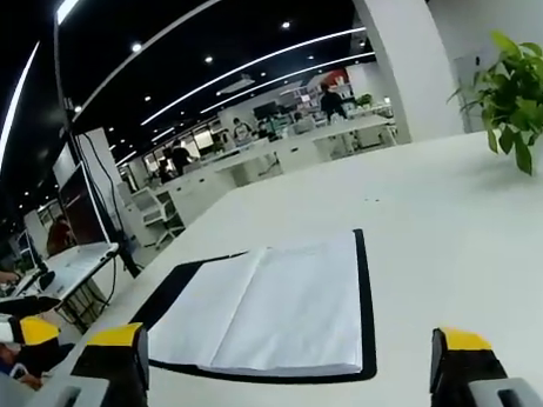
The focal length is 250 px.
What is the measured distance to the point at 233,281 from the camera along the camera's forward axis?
1.471 ft

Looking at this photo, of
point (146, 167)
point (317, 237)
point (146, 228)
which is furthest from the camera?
point (146, 167)

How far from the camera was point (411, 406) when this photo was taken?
139 mm

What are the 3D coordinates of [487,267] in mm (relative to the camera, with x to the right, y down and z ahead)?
(298, 82, 238)

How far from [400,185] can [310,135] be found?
230.5 centimetres

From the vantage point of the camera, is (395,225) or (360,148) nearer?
(395,225)

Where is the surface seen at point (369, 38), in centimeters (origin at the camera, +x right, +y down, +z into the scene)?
(121.3, -217.2, 250.4)

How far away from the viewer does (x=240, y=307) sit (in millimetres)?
363

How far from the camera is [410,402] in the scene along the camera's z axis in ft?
0.47

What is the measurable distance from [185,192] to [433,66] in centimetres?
326.6

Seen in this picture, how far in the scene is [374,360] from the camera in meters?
0.21

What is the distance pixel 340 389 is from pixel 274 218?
54.2 cm

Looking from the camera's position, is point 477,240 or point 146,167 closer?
point 477,240

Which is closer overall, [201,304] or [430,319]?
[430,319]

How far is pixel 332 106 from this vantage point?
169.39 inches

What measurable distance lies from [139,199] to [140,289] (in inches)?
120.53

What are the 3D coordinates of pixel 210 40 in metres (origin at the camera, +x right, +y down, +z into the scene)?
(-1.084, -2.861, 3.572)

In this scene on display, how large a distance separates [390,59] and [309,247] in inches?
104.70

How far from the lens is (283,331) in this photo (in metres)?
0.28

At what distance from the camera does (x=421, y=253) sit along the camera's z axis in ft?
1.09

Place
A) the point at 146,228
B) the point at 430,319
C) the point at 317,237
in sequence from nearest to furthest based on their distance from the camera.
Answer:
1. the point at 430,319
2. the point at 317,237
3. the point at 146,228

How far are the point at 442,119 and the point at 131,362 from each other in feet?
10.22

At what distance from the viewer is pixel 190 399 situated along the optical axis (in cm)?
22.7
